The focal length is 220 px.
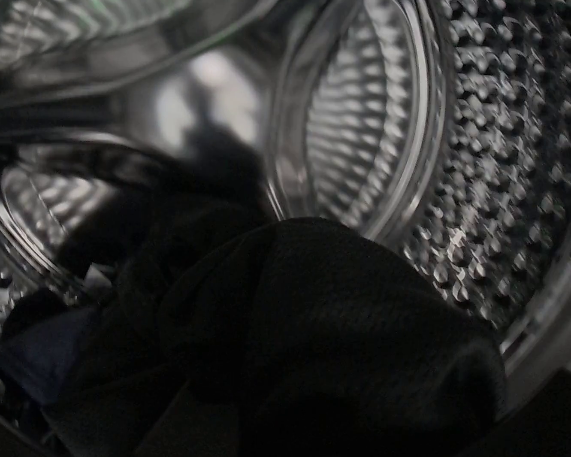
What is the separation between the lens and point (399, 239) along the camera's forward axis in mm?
264

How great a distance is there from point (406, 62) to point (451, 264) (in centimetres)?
22.2

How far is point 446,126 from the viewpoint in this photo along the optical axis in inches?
8.18

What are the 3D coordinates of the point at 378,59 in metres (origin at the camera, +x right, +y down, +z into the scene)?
(0.096, -0.157, 0.173)

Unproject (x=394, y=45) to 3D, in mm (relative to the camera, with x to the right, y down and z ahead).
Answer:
(125, -186, 180)

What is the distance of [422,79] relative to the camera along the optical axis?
0.202 m

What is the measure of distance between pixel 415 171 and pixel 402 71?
0.383 ft

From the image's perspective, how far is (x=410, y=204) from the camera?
0.258 m

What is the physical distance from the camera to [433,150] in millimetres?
229

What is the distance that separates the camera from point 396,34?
0.172m

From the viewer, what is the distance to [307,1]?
0.098m

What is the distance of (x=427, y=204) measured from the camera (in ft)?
0.798

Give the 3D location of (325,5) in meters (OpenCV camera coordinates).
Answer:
(0.034, -0.147, 0.106)

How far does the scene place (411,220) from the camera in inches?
10.14
